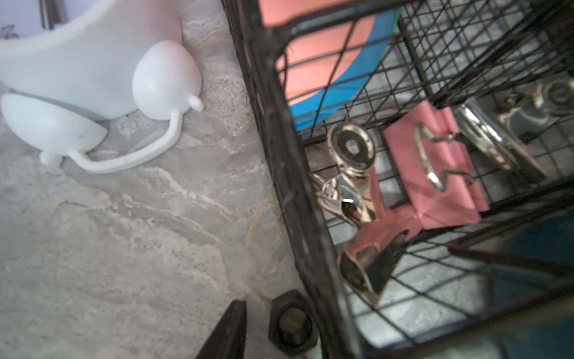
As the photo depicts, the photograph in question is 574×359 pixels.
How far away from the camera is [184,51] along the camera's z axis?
102 millimetres

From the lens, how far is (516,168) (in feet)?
0.36

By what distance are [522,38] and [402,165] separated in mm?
54

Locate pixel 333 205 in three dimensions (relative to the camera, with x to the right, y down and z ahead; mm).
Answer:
(17, 10, 80)

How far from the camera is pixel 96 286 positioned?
93 millimetres

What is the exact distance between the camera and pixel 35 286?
0.298 feet

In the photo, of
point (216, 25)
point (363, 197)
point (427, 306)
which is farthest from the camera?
point (216, 25)

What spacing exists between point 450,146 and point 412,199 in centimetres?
2.6

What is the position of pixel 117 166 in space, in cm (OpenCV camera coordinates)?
(-8.1, -0.6, 10.0)

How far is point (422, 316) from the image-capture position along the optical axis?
0.10m

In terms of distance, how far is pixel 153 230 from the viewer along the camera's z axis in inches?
3.91

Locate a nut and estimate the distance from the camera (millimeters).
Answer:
(291, 326), 95 millimeters

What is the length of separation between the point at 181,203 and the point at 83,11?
0.08m

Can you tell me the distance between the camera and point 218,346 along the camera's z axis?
0.210 ft

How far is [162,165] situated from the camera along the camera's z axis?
0.11m

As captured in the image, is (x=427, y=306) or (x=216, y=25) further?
(x=216, y=25)

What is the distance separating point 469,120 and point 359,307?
10.4 centimetres
